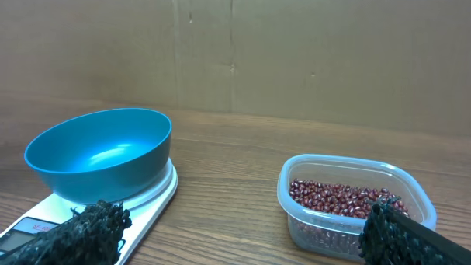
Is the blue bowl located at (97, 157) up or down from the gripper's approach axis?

down

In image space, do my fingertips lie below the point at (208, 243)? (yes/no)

no

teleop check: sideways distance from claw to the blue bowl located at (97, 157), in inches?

8.8 to the left

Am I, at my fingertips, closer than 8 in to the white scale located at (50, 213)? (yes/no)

no

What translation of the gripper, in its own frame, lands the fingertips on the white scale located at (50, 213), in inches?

9.5 to the left, 6.1 down and 6.3 forward

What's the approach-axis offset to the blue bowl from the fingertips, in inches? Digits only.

9.7

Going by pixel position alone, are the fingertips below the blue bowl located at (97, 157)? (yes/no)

yes

